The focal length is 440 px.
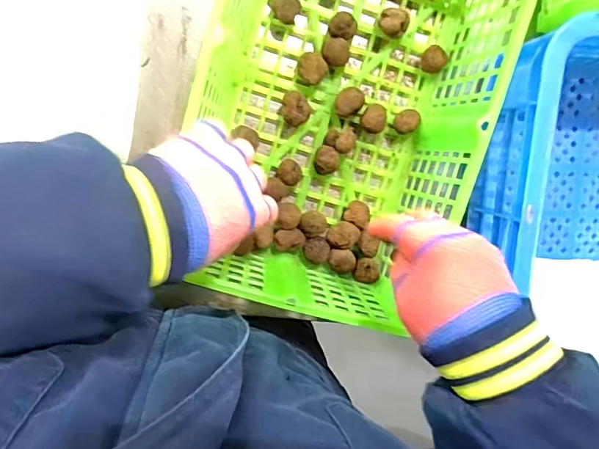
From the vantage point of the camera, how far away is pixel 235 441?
16.7 centimetres

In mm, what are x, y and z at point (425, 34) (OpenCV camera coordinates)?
(118, -177, 414)

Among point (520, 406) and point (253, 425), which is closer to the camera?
point (253, 425)

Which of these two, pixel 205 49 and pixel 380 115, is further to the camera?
pixel 380 115

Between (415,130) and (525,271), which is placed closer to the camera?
(525,271)

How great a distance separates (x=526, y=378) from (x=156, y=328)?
205mm

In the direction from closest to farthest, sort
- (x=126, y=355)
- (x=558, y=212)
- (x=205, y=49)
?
(x=126, y=355)
(x=205, y=49)
(x=558, y=212)

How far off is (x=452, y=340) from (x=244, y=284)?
0.156 m

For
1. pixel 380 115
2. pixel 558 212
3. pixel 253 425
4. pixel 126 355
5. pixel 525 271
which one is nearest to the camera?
pixel 253 425

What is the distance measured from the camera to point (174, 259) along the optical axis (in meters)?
0.243

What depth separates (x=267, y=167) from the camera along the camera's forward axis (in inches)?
16.15

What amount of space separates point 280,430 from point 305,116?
0.274 metres

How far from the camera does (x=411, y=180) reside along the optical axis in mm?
414

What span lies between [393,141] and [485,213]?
0.376 ft

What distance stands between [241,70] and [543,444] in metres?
0.348

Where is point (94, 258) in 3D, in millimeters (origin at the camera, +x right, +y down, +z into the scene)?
(-91, 15, 196)

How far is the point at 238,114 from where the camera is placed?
40.3cm

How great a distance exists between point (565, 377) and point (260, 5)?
0.358 meters

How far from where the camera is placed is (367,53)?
0.406 metres

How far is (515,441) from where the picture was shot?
219 mm

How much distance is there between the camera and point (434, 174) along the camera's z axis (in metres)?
0.380

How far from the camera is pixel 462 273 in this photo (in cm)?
25.8

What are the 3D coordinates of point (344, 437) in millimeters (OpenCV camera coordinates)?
(19, 91, 190)
